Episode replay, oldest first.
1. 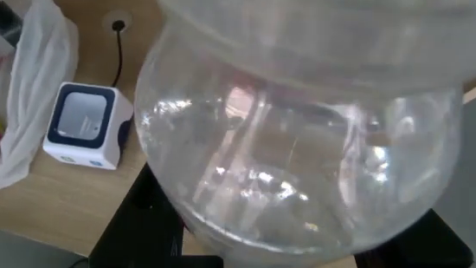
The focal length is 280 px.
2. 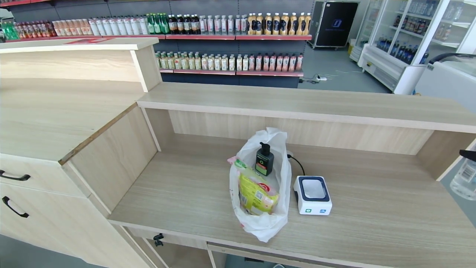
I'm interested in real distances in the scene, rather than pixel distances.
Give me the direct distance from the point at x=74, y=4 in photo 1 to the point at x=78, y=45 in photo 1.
Roughly 0.096 m.
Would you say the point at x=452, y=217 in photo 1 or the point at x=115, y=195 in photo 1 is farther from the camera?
The point at x=452, y=217 in photo 1.
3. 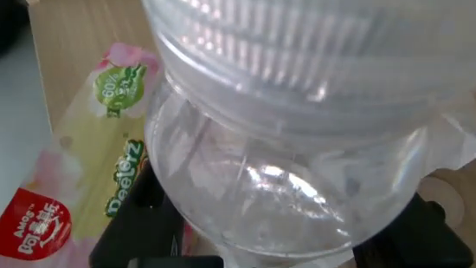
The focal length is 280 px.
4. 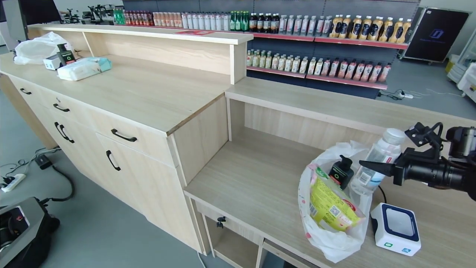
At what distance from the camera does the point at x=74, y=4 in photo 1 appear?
Roughly 0.520 m.
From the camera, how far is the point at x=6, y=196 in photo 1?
Roughly 0.408 m.
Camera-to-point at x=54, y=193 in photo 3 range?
Roughly 0.172 m.
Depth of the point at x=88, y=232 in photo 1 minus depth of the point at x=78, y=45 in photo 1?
Roughly -0.100 m.
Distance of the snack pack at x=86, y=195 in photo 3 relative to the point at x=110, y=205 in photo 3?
Roughly 0.016 m.
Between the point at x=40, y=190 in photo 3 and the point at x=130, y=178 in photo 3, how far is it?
Roughly 0.054 m.
